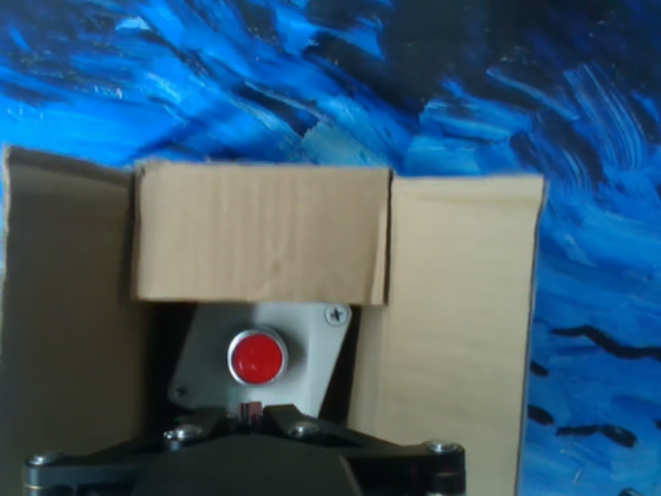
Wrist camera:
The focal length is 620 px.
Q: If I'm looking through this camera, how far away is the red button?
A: 28.8 cm
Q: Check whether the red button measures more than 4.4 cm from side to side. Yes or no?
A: no
